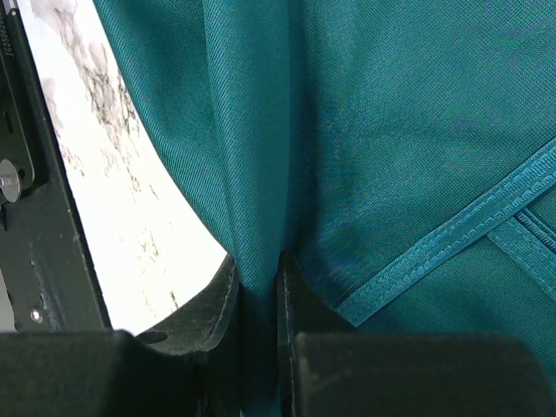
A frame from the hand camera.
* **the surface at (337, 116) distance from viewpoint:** 13.1 cm.
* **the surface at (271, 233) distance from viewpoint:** 11.5 cm.
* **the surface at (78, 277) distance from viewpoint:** 25.3 cm.
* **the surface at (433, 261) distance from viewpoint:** 11.9 cm.
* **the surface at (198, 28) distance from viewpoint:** 13.1 cm.
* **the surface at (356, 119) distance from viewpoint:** 12.7 cm.
